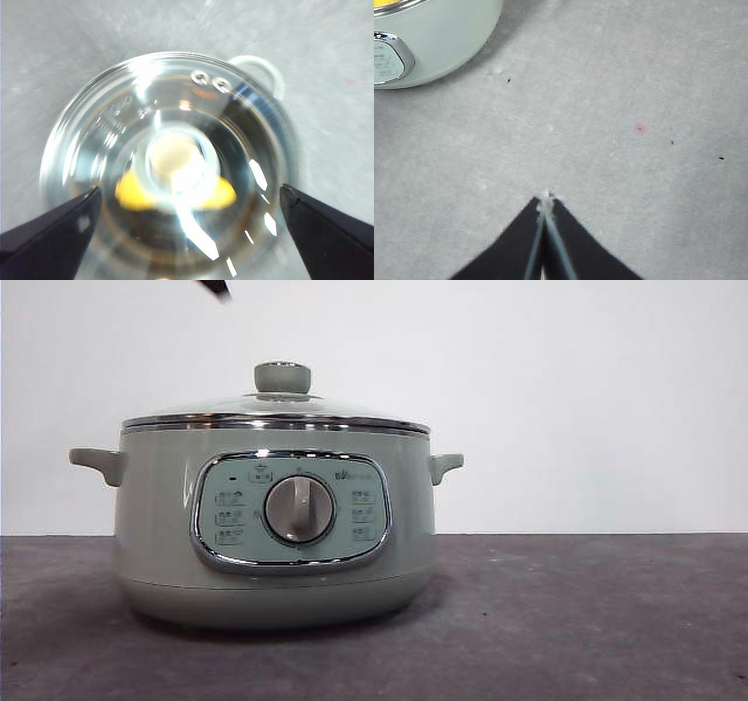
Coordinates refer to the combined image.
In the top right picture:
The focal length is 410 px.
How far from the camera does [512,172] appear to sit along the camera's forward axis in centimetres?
43.5

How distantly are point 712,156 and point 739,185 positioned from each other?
0.128 ft

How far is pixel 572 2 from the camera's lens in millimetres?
521

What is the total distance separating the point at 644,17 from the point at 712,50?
8.9 cm

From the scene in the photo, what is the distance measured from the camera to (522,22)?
19.97 inches

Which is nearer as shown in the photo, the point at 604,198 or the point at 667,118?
the point at 604,198

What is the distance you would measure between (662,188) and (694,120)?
0.089 metres

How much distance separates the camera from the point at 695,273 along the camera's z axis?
0.404 metres

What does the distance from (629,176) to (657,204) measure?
3.9 cm

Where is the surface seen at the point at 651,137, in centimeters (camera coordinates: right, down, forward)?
(9.9, -0.3, 45.6)

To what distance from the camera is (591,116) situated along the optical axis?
1.518 feet

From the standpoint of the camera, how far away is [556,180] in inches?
17.11

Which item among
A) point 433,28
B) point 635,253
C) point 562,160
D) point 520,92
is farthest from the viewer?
point 520,92

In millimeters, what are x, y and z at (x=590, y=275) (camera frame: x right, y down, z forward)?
(6, 27, 84)

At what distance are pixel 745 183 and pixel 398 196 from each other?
0.358 meters

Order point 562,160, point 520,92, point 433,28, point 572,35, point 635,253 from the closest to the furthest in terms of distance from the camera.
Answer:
point 433,28 < point 635,253 < point 562,160 < point 520,92 < point 572,35

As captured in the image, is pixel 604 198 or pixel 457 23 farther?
pixel 604 198

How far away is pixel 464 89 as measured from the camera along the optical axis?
47.0 centimetres

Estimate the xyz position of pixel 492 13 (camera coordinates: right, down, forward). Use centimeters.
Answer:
(-7.5, -13.9, 45.1)

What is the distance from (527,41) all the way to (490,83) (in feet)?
0.237

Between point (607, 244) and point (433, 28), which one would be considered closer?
point (433, 28)

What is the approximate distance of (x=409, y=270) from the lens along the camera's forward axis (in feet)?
1.298

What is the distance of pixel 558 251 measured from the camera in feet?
0.320
